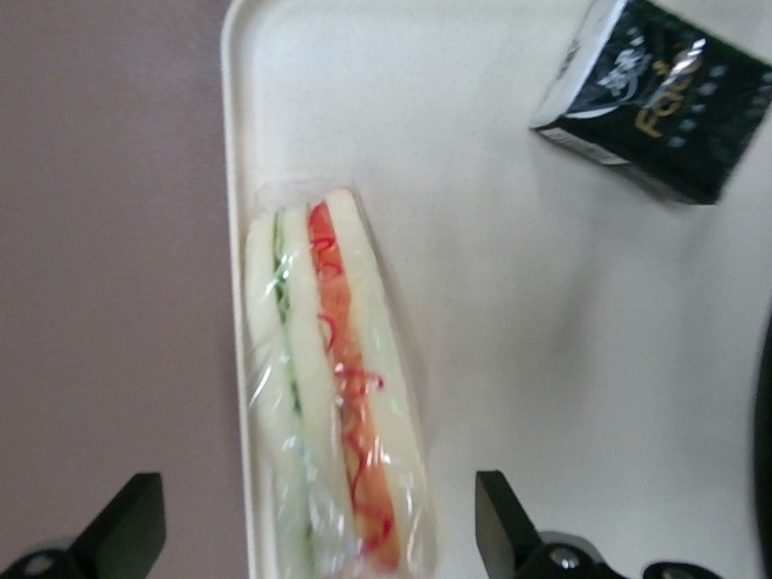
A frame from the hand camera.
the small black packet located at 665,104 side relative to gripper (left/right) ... Right
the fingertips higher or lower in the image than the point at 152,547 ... Higher
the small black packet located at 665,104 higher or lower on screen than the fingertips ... Higher
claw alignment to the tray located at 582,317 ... 11 cm to the right and 3 cm up
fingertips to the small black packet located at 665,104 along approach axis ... 5 cm
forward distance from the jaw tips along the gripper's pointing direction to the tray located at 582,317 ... 9 cm
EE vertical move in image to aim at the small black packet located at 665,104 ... Up
